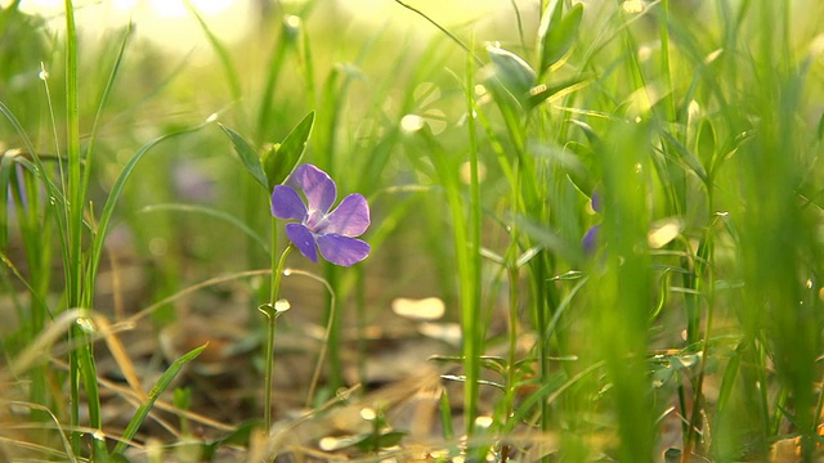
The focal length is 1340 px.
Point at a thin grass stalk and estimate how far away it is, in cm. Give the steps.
Pixel: (462, 274)
Edge pixels: (468, 89), (473, 431)
Apparent size = √((473 - 468)² + (431 - 89)²) = 342 px
True size ≈ 11.3 cm
Depth = focal length · true size / apparent size = 1340 · 11.3 / 342 = 44.3 cm
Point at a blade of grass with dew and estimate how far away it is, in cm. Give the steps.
Pixel: (155, 396)
Edge pixels: (113, 452), (204, 345)
Apparent size = √((204 - 113)² + (452 - 345)²) = 140 px
True size ≈ 4.5 cm
Depth = focal length · true size / apparent size = 1340 · 4.5 / 140 = 43.1 cm
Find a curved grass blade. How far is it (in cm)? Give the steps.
Pixel: (117, 193)
Edge pixels: (89, 286), (209, 118)
Apparent size = √((209 - 89)² + (286 - 118)²) = 206 px
True size ≈ 6.6 cm
Depth = focal length · true size / apparent size = 1340 · 6.6 / 206 = 42.9 cm
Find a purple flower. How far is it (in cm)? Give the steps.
Pixel: (321, 217)
Edge pixels: (286, 180), (363, 259)
Apparent size = √((363 - 286)² + (259 - 180)²) = 110 px
True size ≈ 3.6 cm
Depth = focal length · true size / apparent size = 1340 · 3.6 / 110 = 43.9 cm
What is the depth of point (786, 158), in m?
0.373
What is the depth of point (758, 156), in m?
0.384
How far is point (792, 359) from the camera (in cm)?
37.1
